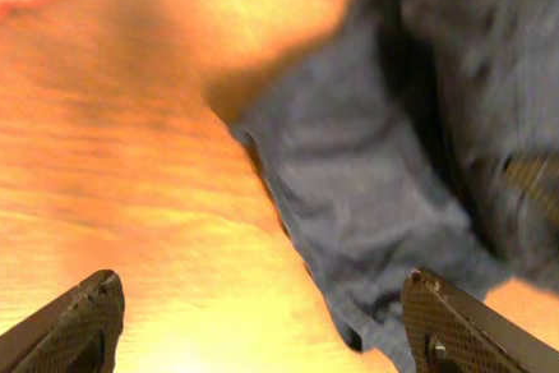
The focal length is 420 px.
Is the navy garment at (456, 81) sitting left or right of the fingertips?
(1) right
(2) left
1
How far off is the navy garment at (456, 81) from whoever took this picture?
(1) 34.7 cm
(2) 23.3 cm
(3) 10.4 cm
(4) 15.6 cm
2
